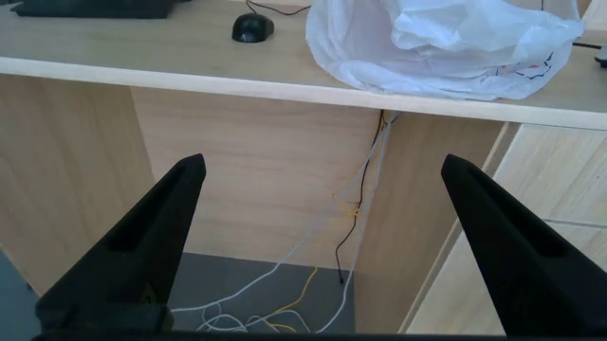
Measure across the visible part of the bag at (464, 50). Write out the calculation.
Real size: about 27.4 cm
Opposite edges: (310, 50), (571, 50)
Size in the image = 571 - 310 = 261 px
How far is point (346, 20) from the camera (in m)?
0.326
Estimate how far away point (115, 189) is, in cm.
78.9
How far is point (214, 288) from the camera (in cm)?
108.7
